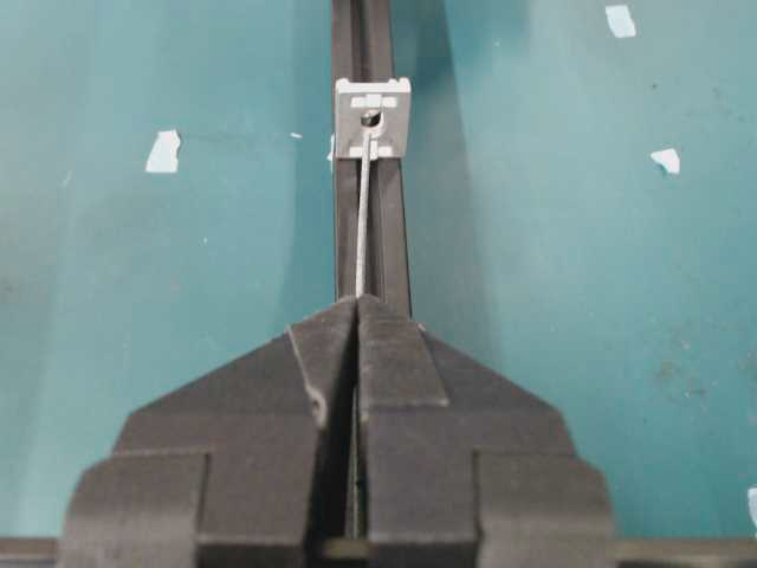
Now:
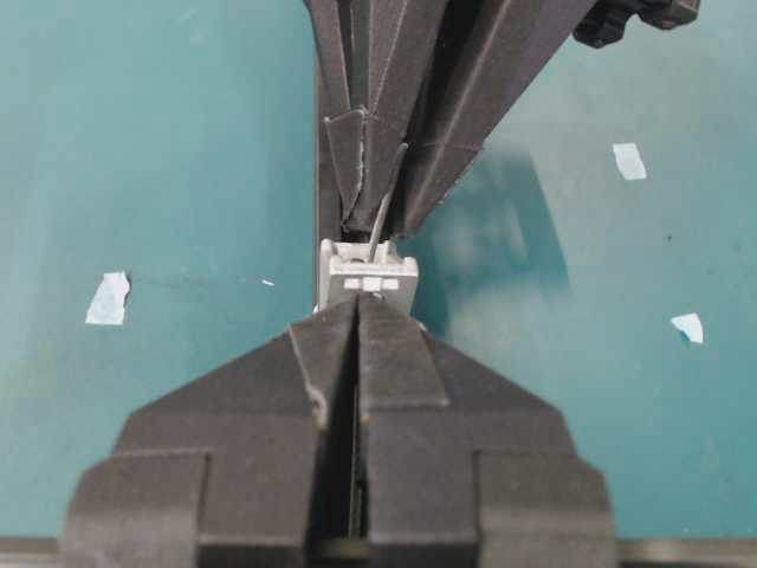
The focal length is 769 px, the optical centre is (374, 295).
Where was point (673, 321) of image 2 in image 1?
[652, 155]
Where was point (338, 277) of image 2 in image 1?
[347, 95]
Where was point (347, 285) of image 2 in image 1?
[353, 104]
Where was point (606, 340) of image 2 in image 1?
[591, 173]
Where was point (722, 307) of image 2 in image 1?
[698, 142]
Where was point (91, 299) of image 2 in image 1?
[148, 154]
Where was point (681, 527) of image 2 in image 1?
[649, 318]
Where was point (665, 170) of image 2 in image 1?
[653, 27]
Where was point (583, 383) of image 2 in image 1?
[569, 208]
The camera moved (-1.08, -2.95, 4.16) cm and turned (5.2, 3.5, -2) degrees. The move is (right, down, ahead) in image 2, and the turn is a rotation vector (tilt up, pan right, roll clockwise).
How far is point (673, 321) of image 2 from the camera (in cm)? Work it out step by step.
In image 1: (652, 155)
Lens distortion: small
Without the rotation = (652, 155) rotated by (-5.2, -3.5, 2) degrees = (600, 237)
Parallax in y = 237 - 321 = -84 px
Pixels from centre = 237 - 295 = -58 px
Depth = (focal length × move down - pixels from centre × move ahead) / parallax = (769 × (-2.95) - (-58) × 4.16) / (-84) = (-2268.55 - (-241.28)) / (-84) = -2027.27 / (-84) = 24.1 cm
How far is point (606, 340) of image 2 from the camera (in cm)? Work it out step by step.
In image 1: (591, 173)
Lens distortion: small
Without the rotation = (591, 173) rotated by (-5.2, -3.5, 2) degrees = (542, 252)
Parallax in y = 252 - 340 = -88 px
Pixels from centre = 252 - 295 = -43 px
Depth = (focal length × move down - pixels from centre × move ahead) / parallax = (769 × (-2.95) - (-43) × 4.16) / (-88) = (-2268.55 - (-178.88)) / (-88) = -2089.67 / (-88) = 23.7 cm
